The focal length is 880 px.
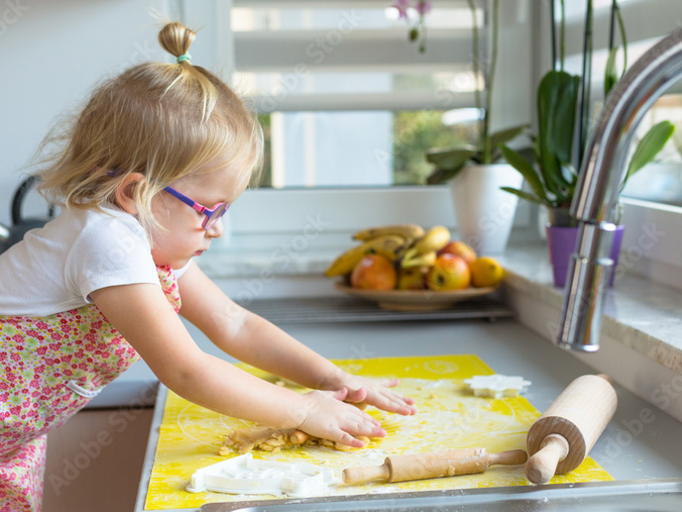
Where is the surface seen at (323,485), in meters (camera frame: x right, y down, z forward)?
(-0.02, 0.20, 0.77)

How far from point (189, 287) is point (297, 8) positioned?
871 millimetres

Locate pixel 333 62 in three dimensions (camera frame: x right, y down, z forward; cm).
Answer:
(-2, -41, 186)

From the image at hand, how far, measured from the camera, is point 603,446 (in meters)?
0.86

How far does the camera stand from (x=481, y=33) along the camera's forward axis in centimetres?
191

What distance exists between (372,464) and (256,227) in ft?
3.63

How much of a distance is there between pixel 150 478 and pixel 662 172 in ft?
3.24

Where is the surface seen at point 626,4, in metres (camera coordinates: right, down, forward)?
(0.49, -0.43, 1.50)

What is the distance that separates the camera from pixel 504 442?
0.87 m

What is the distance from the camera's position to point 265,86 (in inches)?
73.3

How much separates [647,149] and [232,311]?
63 centimetres

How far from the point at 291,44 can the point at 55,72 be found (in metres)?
0.47

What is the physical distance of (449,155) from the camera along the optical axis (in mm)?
1698

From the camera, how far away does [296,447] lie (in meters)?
0.89

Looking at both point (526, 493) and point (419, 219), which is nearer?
point (526, 493)

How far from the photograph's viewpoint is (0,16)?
5.53ft

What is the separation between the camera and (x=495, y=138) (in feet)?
5.63

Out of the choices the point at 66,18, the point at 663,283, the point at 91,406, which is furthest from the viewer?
the point at 66,18

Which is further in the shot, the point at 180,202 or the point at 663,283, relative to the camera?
the point at 663,283

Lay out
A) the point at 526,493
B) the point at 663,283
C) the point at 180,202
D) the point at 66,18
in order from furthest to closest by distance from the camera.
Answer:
the point at 66,18 → the point at 663,283 → the point at 180,202 → the point at 526,493

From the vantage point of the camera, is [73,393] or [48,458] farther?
[48,458]

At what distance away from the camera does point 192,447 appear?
2.92 ft

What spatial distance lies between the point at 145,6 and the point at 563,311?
139cm
